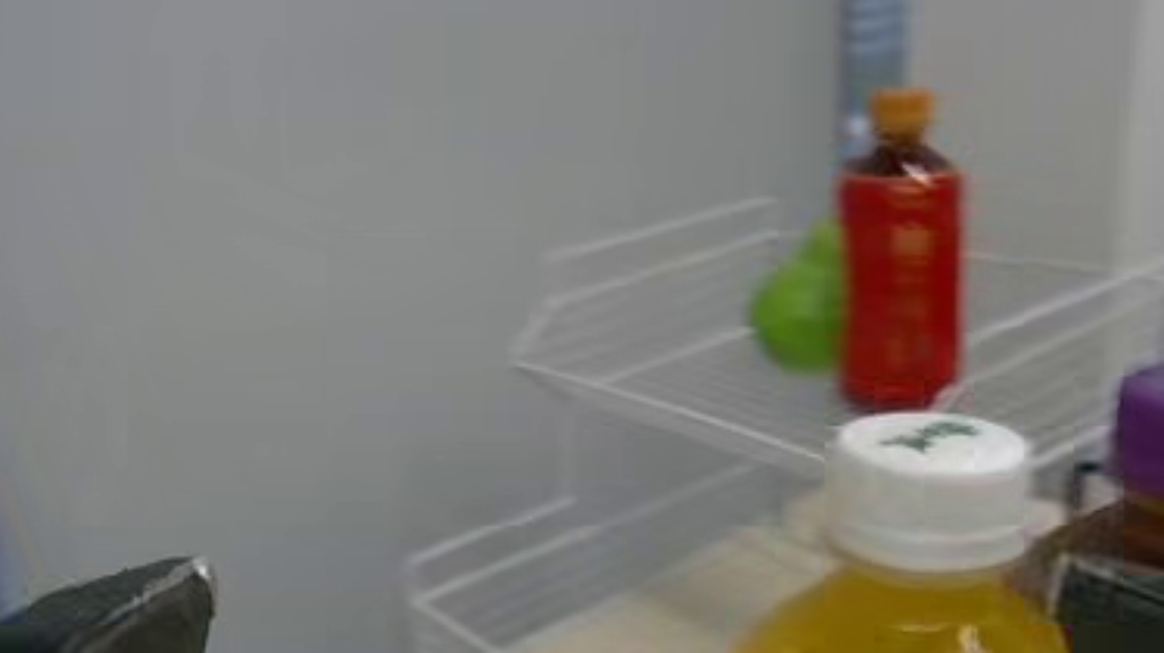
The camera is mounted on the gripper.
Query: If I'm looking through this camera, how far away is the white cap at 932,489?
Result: 17.6 centimetres
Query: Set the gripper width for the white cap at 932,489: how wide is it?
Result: 2.9 centimetres
